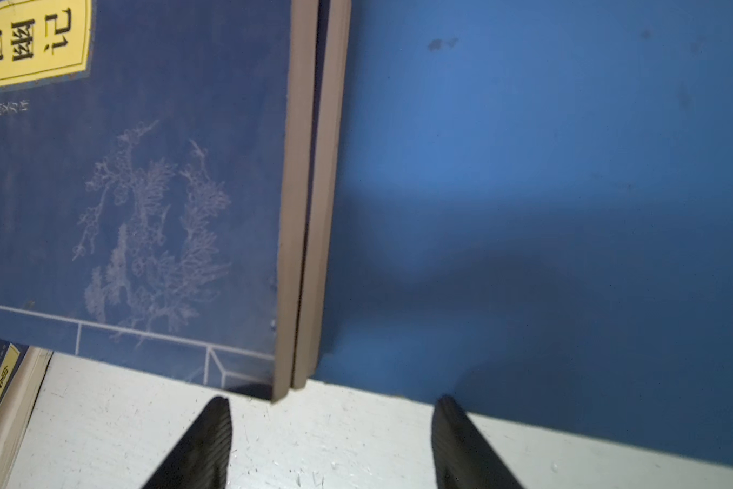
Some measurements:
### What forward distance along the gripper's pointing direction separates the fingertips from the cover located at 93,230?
41 mm.

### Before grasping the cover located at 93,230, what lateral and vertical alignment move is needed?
Left: 75 mm and up: 28 mm.

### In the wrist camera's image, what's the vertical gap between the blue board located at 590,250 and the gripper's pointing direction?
Up: 35 mm.

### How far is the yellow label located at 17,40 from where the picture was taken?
137 mm.

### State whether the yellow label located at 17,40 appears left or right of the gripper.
Left.

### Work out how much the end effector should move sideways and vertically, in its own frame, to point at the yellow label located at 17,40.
Left: 116 mm and up: 78 mm.

